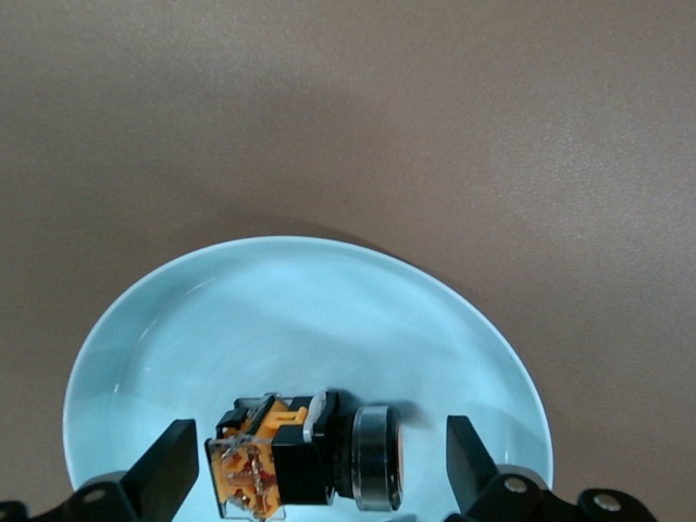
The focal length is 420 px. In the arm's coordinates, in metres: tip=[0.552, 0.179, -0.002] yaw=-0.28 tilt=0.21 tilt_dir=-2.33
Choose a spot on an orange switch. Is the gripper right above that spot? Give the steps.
Orange switch: at (309, 452)
Spot straight below the gripper: (324, 425)
Error right in the image ≈ -0.002 m
Error up in the image ≈ 0.006 m, after correcting for the viewing angle (in raw pixels, the point is below the landing spot)
Image right, in the arm's axes = (cos(yaw), sin(yaw)) = (cos(-0.28), sin(-0.28)) = (0.961, -0.276)
Image up, in the arm's axes = (-sin(yaw), cos(yaw)) = (0.276, 0.961)
Move = error right × image right + error up × image up = -0.002 × (0.961, -0.276) + 0.006 × (0.276, 0.961) = (0.000, 0.006) m
Target = tip + move = (0.552, 0.179) + (0.000, 0.006) = (0.552, 0.185) m
Distance to move = √(0.000² + 0.006²) = 0.006 m
Lined up (within 0.02 m)? 0.006 < 0.02, so yes
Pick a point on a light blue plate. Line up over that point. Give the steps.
Light blue plate: at (326, 315)
Spot straight below the gripper: (324, 425)
Error right in the image ≈ 0.002 m
Error up in the image ≈ 0.044 m
Image right, in the arm's axes = (cos(yaw), sin(yaw)) = (cos(-0.28), sin(-0.28)) = (0.961, -0.276)
Image up, in the arm's axes = (-sin(yaw), cos(yaw)) = (0.276, 0.961)
Move = error right × image right + error up × image up = 0.002 × (0.961, -0.276) + 0.044 × (0.276, 0.961) = (0.014, 0.042) m
Target = tip + move = (0.552, 0.179) + (0.014, 0.042) = (0.566, 0.221) m
Distance to move = √(0.014² + 0.042²) = 0.044 m
Lined up already (within 0.02 m)? 0.044 ≥ 0.02, so no
